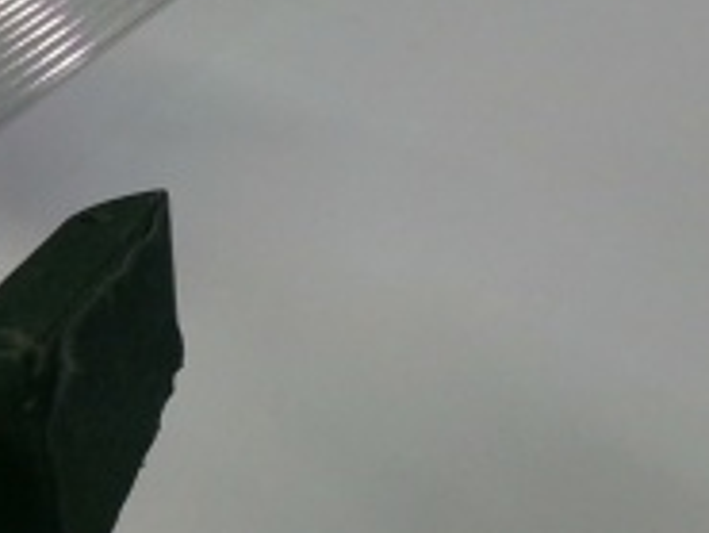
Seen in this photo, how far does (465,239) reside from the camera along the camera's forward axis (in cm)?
28.3

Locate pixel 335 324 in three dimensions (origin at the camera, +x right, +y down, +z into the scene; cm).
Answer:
(-0.6, 1.8, 26.9)

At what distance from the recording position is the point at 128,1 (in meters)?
0.397

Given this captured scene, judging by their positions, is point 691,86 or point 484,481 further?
point 691,86

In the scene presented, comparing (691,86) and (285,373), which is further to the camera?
(691,86)

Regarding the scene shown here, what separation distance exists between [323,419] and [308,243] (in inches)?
2.66

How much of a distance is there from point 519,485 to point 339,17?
228mm

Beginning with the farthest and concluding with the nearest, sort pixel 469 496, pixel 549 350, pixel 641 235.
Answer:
pixel 641 235 > pixel 549 350 > pixel 469 496

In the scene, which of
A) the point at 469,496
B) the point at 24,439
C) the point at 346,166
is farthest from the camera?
the point at 346,166

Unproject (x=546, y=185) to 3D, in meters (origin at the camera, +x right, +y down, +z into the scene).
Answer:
(0.069, -0.029, 0.293)

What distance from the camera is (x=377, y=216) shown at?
11.59 inches

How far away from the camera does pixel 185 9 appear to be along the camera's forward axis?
1.272ft

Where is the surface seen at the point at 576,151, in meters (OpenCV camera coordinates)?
(0.082, -0.043, 0.302)

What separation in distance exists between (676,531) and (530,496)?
38mm

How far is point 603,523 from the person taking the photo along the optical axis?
8.67 inches

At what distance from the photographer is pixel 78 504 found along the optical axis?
0.073 meters

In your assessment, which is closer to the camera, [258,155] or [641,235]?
[641,235]

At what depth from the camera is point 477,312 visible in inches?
10.44

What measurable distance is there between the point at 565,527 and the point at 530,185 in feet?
0.398

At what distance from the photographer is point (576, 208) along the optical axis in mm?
285

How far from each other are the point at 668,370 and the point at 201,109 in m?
0.207

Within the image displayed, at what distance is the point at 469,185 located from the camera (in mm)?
298

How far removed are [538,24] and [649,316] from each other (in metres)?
0.153
